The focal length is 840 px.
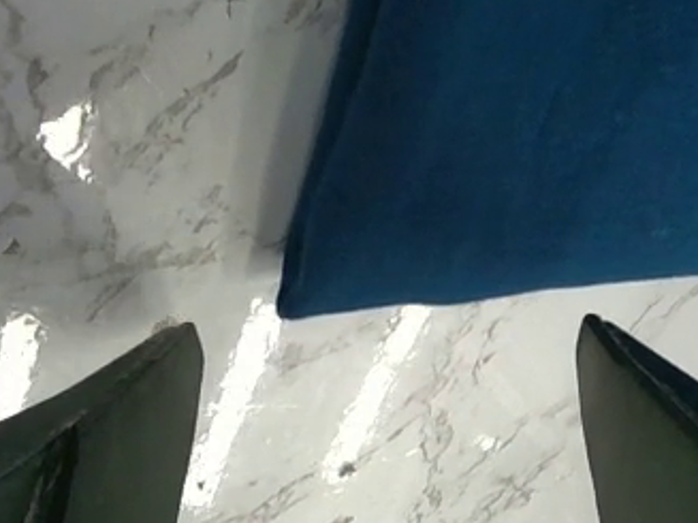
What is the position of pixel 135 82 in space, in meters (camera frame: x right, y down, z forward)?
(-0.032, -0.027, 0.126)

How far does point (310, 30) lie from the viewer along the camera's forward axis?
135mm

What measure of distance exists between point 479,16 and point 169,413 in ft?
0.272

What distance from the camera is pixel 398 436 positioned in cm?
22.7

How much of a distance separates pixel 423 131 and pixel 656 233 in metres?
0.090

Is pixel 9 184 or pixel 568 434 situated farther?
pixel 568 434

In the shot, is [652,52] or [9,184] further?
[652,52]

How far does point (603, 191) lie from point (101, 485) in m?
0.129

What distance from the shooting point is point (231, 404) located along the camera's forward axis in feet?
0.603

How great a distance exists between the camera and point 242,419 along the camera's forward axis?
189mm

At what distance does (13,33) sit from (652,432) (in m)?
0.099

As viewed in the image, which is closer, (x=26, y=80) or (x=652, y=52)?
(x=26, y=80)

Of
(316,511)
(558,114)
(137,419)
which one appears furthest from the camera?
(316,511)

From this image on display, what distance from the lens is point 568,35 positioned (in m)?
0.155

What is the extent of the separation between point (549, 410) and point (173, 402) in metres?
0.161

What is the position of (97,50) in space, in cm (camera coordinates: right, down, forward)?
(-3.6, -3.0, 12.0)

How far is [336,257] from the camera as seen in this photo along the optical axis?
0.512 ft

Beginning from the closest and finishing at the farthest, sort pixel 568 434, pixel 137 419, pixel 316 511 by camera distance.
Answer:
pixel 137 419 → pixel 316 511 → pixel 568 434

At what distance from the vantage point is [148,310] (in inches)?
6.11

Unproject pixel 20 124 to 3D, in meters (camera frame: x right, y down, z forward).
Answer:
(-0.047, -0.020, 0.121)

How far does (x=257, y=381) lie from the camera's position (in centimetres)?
18.3

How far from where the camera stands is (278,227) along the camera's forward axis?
15.8 centimetres

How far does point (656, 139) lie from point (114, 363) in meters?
0.128
